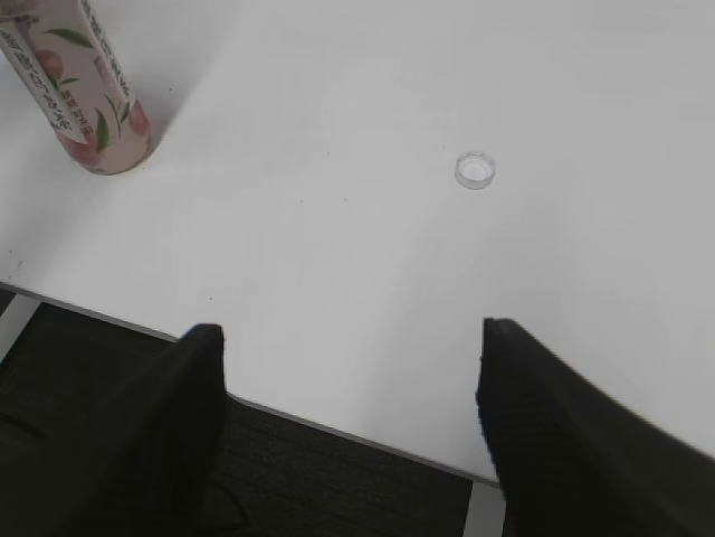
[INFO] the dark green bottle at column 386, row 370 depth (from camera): no dark green bottle visible
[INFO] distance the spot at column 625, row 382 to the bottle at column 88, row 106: 395 mm
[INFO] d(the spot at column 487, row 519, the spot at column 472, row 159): 851 mm
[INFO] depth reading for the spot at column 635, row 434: 76 mm
